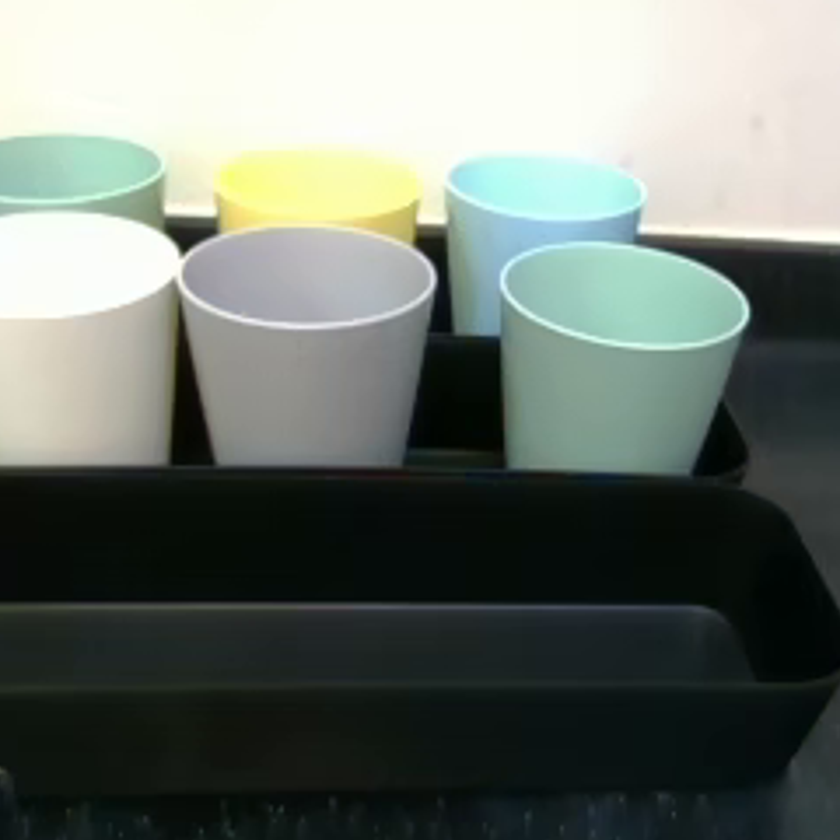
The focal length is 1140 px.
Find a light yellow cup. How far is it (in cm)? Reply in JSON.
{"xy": [330, 173], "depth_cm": 43.0}
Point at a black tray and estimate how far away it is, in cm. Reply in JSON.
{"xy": [190, 628], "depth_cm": 32.7}
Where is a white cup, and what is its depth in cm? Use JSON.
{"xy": [36, 285], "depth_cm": 35.1}
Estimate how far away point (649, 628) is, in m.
0.34
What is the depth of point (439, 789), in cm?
28.4
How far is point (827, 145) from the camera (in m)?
0.48
